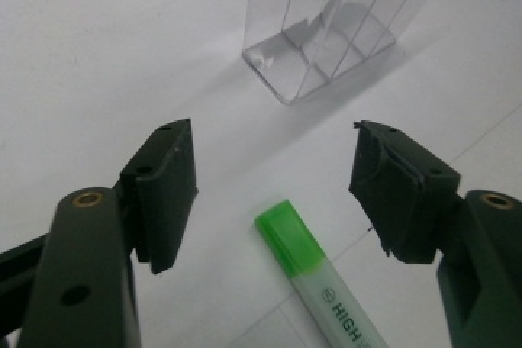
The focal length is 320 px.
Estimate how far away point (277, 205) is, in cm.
18.3
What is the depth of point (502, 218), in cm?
6.9
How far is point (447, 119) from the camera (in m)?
0.239
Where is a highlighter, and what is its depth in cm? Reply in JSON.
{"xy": [316, 280], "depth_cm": 16.9}
